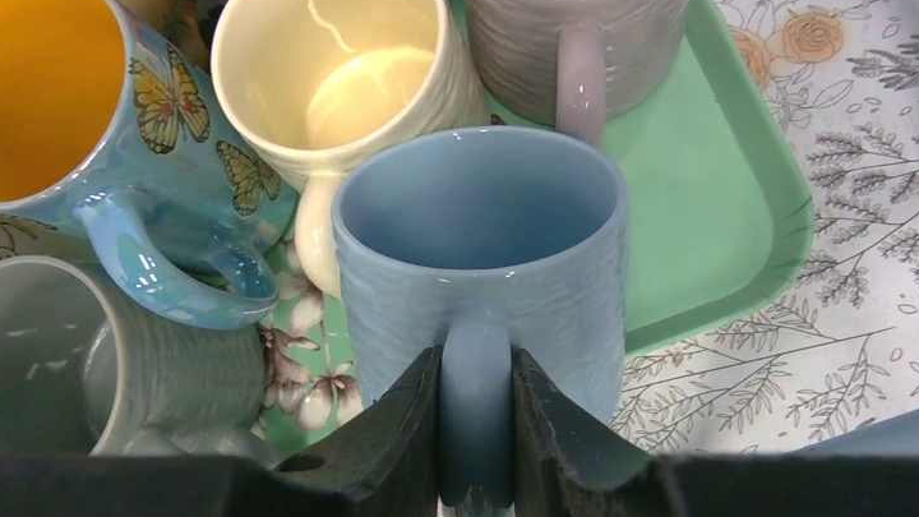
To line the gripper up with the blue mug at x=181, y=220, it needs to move 0.11 m left.
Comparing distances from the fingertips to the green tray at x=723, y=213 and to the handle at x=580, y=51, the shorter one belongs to the handle.
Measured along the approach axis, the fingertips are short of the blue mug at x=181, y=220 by 0.08 m.
